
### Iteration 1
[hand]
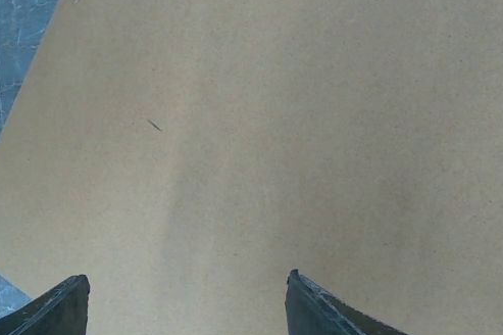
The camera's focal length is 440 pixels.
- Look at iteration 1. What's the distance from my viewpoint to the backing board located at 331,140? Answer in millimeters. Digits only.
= 232

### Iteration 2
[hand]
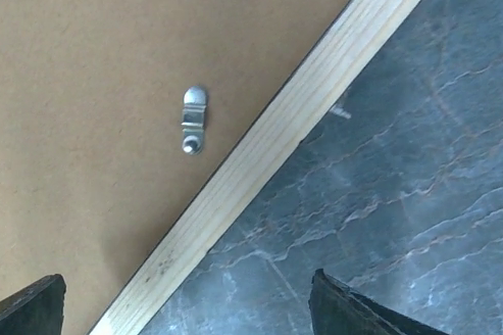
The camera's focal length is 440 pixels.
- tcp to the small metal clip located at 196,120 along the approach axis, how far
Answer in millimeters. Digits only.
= 50
